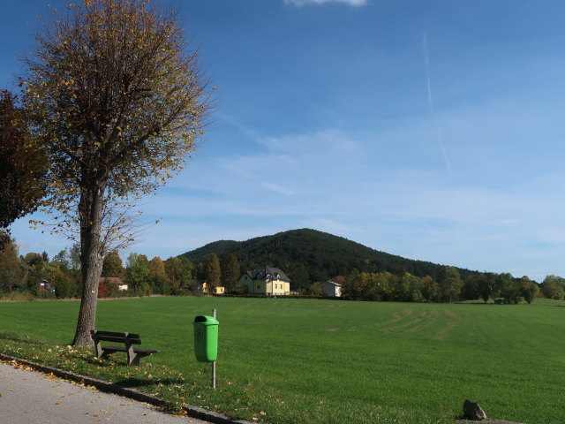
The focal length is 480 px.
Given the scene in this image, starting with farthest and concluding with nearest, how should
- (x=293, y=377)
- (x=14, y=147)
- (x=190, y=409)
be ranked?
(x=14, y=147) > (x=293, y=377) > (x=190, y=409)

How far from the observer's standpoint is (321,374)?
15.8 meters

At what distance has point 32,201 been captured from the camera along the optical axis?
19578mm

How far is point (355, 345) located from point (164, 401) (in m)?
19.9

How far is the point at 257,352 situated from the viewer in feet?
71.0

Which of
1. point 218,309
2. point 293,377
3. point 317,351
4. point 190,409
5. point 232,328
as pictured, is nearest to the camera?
point 190,409

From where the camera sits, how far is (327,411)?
7977mm

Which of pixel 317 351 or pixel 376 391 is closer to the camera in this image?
pixel 376 391

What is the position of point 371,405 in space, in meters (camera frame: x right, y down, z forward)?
(1.88, 4.08, 10.12)

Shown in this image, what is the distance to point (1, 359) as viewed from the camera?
13336 millimetres

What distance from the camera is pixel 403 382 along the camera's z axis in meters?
15.3

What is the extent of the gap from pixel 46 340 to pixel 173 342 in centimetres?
656

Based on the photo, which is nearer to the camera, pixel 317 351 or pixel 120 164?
pixel 120 164

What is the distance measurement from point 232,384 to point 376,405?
3.39 metres

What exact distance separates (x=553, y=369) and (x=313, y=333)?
1686cm

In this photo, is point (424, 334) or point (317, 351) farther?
point (424, 334)

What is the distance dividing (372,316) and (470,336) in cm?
2165

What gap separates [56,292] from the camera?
7700 centimetres

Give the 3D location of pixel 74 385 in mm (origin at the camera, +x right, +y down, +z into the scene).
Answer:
(-4354, 3633, 10008)

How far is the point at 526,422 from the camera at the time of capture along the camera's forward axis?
10.7m

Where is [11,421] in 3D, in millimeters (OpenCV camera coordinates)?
(-4070, 3153, 7188)

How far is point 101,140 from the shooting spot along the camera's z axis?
16250 millimetres

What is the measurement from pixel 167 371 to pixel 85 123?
8.84m
